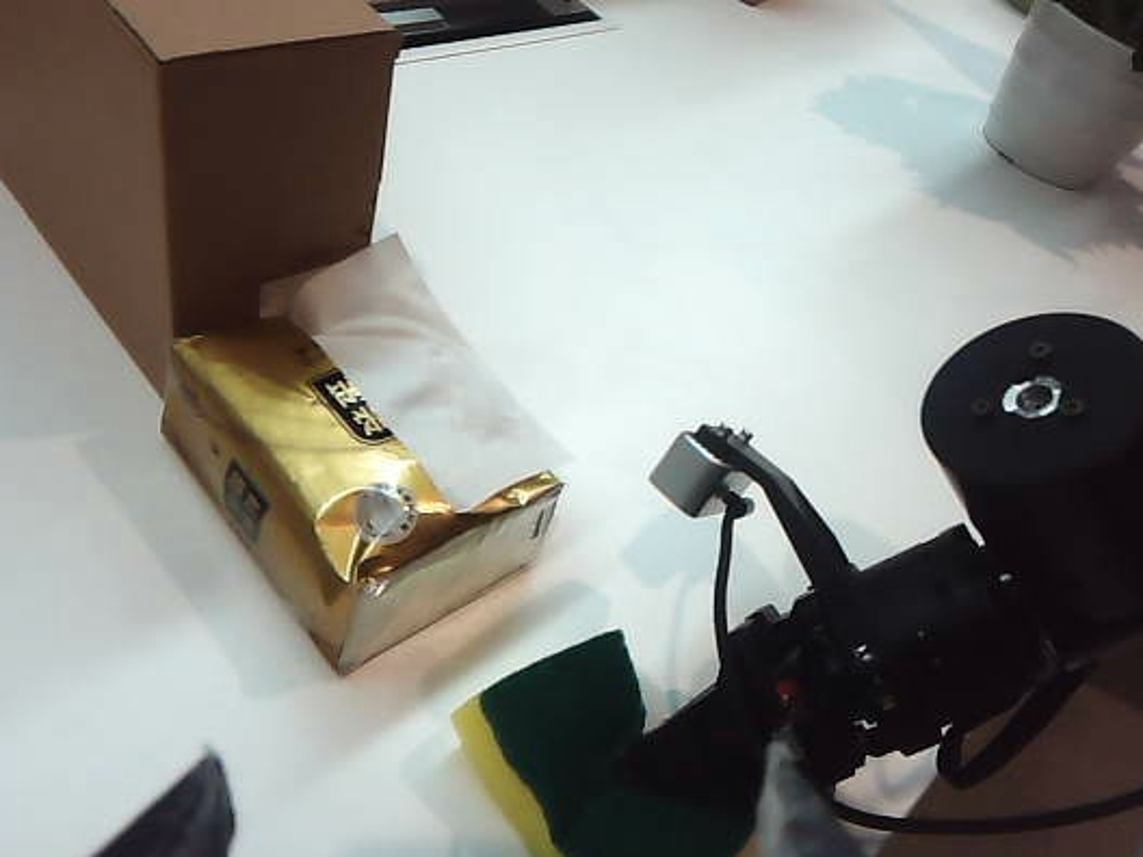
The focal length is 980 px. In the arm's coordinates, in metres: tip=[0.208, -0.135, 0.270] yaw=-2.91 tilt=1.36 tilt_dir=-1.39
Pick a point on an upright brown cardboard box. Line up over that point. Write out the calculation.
Upright brown cardboard box: at (148, 83)
Where the gripper would land: below the image
Gap right in the image ≈ -0.124 m
Gap up in the image ≈ 0.259 m
Image right, in the arm's axes = (cos(yaw), sin(yaw)) = (cos(-2.91), sin(-2.91)) = (-0.973, -0.230)
Image up, in the arm's axes = (-sin(yaw), cos(yaw)) = (0.230, -0.973)
Move = gap right · image right + gap up · image up = -0.124 · (-0.973, -0.230) + 0.259 · (0.230, -0.973) = (0.180, -0.223) m
Goal = tip + move = (0.208, -0.135) + (0.180, -0.223) = (0.388, -0.358) m
Distance to move = √(0.180² + (-0.223)²) = 0.287 m
Lined up already (within 0.02 m)? 0.287 ≥ 0.02, so no
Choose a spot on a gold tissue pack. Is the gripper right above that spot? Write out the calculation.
Gold tissue pack: at (347, 496)
Where the gripper would land: below the image
Gap right in the image ≈ -0.041 m
Gap up in the image ≈ 0.196 m
Image right, in the arm's axes = (cos(yaw), sin(yaw)) = (cos(-2.91), sin(-2.91)) = (-0.973, -0.230)
Image up, in the arm's axes = (-sin(yaw), cos(yaw)) = (0.230, -0.973)
Move = gap right · image right + gap up · image up = -0.041 · (-0.973, -0.230) + 0.196 · (0.230, -0.973) = (0.085, -0.181) m
Goal = tip + move = (0.208, -0.135) + (0.085, -0.181) = (0.293, -0.316) m
Distance to move = √(0.085² + (-0.181)²) = 0.200 m
Lined up (within 0.02 m)? 0.200 ≥ 0.02, so no
